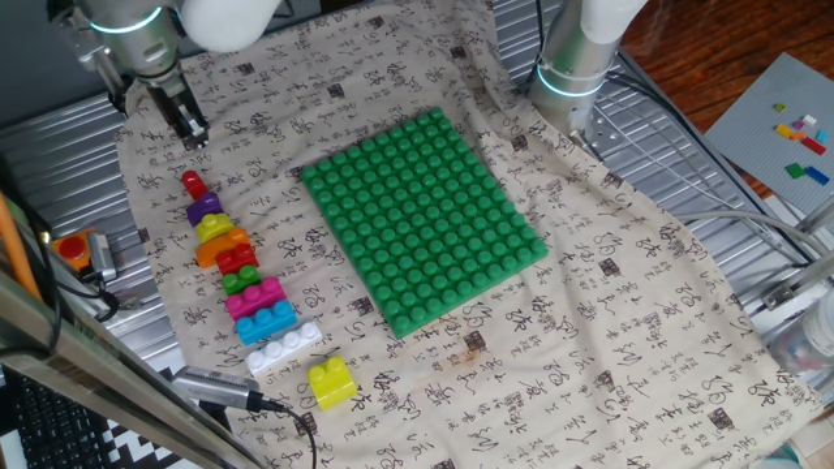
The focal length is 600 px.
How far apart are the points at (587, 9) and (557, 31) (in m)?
0.101
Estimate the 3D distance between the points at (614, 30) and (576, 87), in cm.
13.1
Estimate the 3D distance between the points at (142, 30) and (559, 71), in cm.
65.6
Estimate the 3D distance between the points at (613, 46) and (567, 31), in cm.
8.2
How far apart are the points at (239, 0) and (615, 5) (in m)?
0.549
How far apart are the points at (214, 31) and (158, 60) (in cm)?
18.3
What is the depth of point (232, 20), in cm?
67.4
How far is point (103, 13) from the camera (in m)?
0.724
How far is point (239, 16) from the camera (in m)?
0.673
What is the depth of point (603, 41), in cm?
96.4
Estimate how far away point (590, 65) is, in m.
1.011
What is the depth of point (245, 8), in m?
0.669
